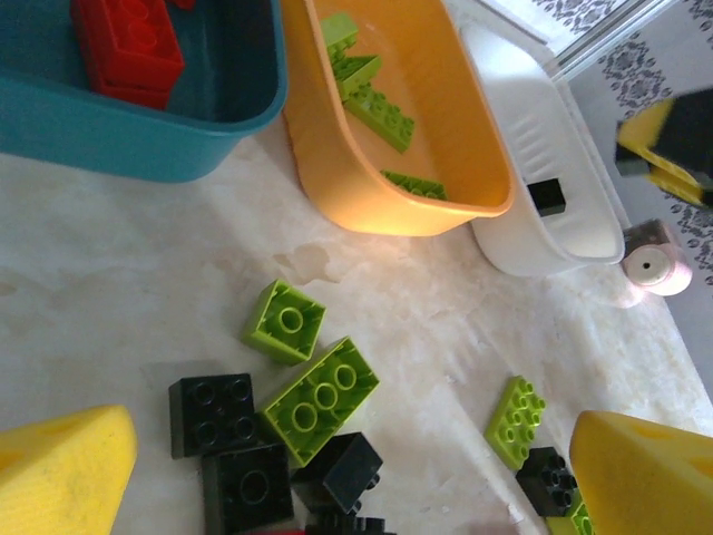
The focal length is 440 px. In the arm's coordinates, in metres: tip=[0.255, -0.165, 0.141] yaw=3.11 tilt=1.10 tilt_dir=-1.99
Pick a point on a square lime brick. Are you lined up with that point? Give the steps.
Square lime brick: pixel (283, 326)
Going straight down, the gripper lands at: (170, 472)
Error right in the picture ≈ 0.035 m
Error up in the picture ≈ 0.067 m
Picture right, in the arm's axes = (cos(yaw), sin(yaw)) = (cos(3.11), sin(3.11)) = (-1.000, 0.032)
Picture up, in the arm's axes = (-sin(yaw), cos(yaw)) = (-0.032, -1.000)
Move = error right * picture right + error up * picture up = 0.035 * (-1.000, 0.032) + 0.067 * (-0.032, -1.000) = (-0.037, -0.066) m
Target = tip + move = (0.255, -0.165) + (-0.037, -0.066) = (0.218, -0.231) m
Length of the move = sqrt((-0.037)^2 + (-0.066)^2) = 0.076 m
Lined up (within 0.02 m)? 0.076 >= 0.02, so no
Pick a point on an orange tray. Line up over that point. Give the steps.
Orange tray: pixel (427, 77)
Going straight down, the gripper lands at: (170, 472)
Error right in the picture ≈ 0.143 m
Error up in the picture ≈ 0.324 m
Picture right, in the arm's axes = (cos(yaw), sin(yaw)) = (cos(3.11), sin(3.11)) = (-1.000, 0.032)
Picture up, in the arm's axes = (-sin(yaw), cos(yaw)) = (-0.032, -1.000)
Move = error right * picture right + error up * picture up = 0.143 * (-1.000, 0.032) + 0.324 * (-0.032, -1.000) = (-0.153, -0.319) m
Target = tip + move = (0.255, -0.165) + (-0.153, -0.319) = (0.102, -0.484) m
Length of the move = sqrt((-0.153)^2 + (-0.319)^2) = 0.354 m
Lined up before the move (within 0.02 m)? 0.354 >= 0.02, so no
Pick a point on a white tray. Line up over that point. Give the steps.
White tray: pixel (526, 244)
Going straight down, the gripper lands at: (170, 472)
Error right in the picture ≈ 0.224 m
Error up in the picture ≈ 0.173 m
Picture right, in the arm's axes = (cos(yaw), sin(yaw)) = (cos(3.11), sin(3.11)) = (-1.000, 0.032)
Picture up, in the arm's axes = (-sin(yaw), cos(yaw)) = (-0.032, -1.000)
Move = error right * picture right + error up * picture up = 0.224 * (-1.000, 0.032) + 0.173 * (-0.032, -1.000) = (-0.230, -0.166) m
Target = tip + move = (0.255, -0.165) + (-0.230, -0.166) = (0.025, -0.331) m
Length of the move = sqrt((-0.230)^2 + (-0.166)^2) = 0.284 m
Lined up before the move (within 0.02 m)? 0.284 >= 0.02, so no
